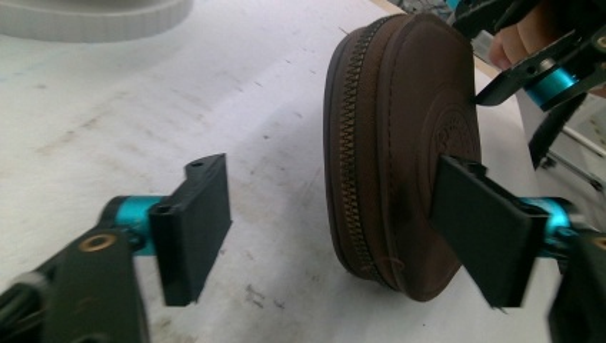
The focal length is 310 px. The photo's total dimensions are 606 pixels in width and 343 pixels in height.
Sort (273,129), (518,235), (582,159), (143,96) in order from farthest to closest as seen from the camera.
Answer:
(582,159) → (273,129) → (143,96) → (518,235)

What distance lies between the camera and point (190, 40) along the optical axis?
0.639ft

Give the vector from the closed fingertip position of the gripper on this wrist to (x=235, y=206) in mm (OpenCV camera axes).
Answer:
(-39, 8, 22)

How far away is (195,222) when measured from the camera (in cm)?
7.6

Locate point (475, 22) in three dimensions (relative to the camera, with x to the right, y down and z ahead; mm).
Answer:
(97, -85, 174)

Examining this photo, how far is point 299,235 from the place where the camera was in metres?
0.139

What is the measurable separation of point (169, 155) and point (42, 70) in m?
0.070

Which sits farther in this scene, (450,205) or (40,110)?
(40,110)

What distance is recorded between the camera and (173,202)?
72mm

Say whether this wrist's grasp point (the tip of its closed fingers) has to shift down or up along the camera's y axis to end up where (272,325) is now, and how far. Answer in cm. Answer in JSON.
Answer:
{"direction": "down", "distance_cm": 4.8}

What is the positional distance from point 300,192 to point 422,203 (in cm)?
6.9

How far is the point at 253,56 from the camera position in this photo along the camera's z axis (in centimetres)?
21.1

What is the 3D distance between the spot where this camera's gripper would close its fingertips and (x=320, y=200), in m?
0.043

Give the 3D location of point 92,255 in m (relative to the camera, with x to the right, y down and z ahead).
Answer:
(-0.040, 0.016, 0.058)

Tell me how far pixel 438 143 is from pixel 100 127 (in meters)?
0.138

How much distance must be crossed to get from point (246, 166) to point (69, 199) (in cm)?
7.1

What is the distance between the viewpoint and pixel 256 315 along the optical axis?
11.2 cm

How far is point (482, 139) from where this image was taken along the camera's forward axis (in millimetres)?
265

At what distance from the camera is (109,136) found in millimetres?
133

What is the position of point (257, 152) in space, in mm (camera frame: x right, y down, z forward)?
(-23, -10, 160)

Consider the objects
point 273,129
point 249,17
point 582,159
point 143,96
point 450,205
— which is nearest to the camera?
point 450,205

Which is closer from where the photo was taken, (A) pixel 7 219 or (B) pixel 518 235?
(B) pixel 518 235

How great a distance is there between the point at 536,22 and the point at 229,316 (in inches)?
8.08

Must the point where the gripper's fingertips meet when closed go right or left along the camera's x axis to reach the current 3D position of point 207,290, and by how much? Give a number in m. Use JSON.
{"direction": "left", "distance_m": 0.044}

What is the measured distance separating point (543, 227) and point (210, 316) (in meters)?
0.100

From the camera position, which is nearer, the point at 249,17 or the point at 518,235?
the point at 518,235

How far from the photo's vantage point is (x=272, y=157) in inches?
6.34
